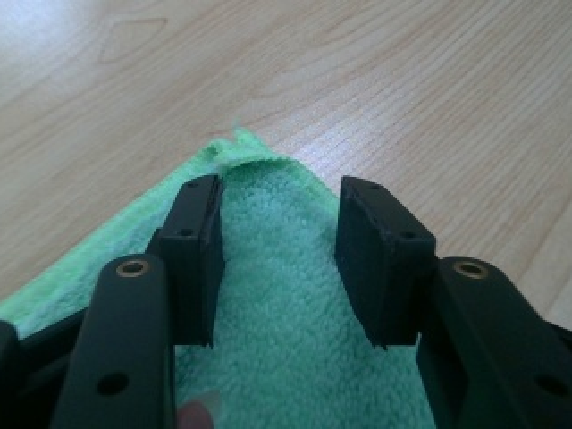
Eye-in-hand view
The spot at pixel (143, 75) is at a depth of 5.3 inches.
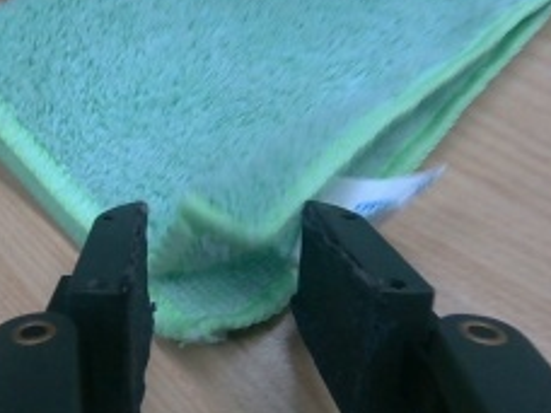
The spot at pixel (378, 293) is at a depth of 2.8 inches.
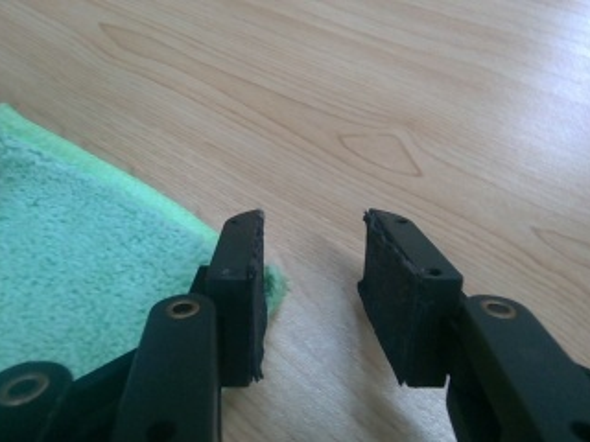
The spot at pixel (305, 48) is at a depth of 6.7 inches.
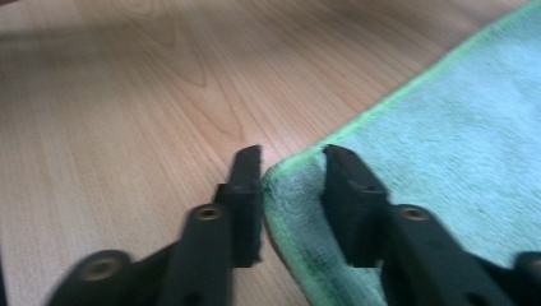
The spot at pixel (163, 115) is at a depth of 5.3 inches.
